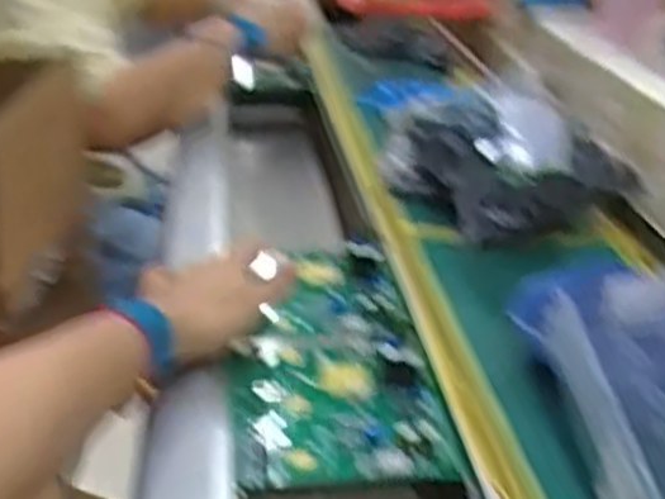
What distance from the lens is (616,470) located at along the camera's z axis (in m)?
0.394

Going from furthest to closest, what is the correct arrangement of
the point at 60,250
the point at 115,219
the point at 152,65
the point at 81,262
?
the point at 115,219, the point at 152,65, the point at 81,262, the point at 60,250

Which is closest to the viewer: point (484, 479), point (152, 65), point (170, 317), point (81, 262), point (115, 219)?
point (484, 479)

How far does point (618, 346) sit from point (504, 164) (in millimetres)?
316

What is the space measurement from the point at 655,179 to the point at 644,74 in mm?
265

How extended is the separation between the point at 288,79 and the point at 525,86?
0.568 meters

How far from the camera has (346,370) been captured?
0.566 metres

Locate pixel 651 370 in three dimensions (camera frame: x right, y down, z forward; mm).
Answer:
(153, 58, 442)

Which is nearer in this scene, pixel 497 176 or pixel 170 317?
pixel 170 317

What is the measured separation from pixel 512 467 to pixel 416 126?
407 millimetres

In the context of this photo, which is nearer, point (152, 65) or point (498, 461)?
point (498, 461)

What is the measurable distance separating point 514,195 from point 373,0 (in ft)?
3.164

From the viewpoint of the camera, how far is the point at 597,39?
1228mm

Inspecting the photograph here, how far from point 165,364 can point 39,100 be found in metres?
0.241

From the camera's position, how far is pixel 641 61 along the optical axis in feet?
3.873

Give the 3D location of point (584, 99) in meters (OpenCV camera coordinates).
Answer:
(0.313, -0.186, 1.142)

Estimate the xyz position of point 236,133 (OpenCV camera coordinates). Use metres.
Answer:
(-0.152, -0.184, 1.459)

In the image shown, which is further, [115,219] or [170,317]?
[115,219]

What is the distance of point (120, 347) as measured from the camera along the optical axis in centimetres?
48.4

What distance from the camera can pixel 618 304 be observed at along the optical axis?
0.492 meters

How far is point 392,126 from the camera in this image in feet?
2.726

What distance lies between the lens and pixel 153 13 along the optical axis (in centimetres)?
134.2

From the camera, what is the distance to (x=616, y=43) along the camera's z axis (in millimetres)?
1213
